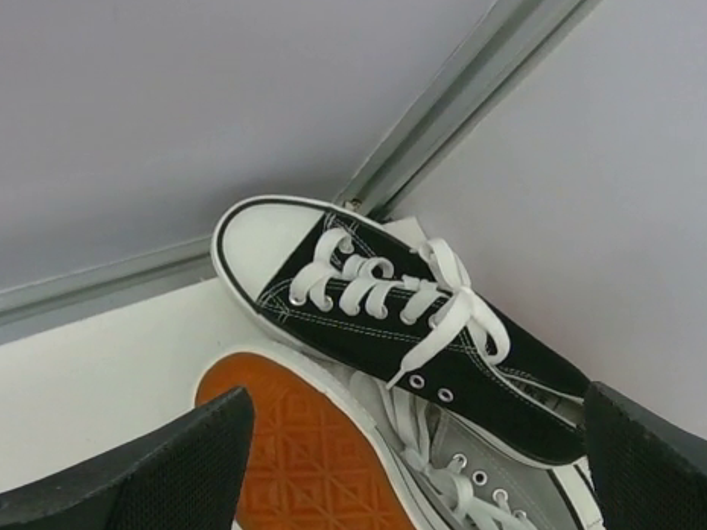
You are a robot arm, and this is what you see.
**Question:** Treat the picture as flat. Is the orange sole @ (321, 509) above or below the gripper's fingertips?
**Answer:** below

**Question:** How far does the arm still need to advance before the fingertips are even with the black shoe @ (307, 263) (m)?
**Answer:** approx. 0.162 m

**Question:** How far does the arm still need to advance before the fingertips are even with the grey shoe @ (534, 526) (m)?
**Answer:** approx. 0.053 m

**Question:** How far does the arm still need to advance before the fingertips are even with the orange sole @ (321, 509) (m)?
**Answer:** approx. 0.041 m

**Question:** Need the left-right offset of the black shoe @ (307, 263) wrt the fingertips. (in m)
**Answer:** left by 0.061 m

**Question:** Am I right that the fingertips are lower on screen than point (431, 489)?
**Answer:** no

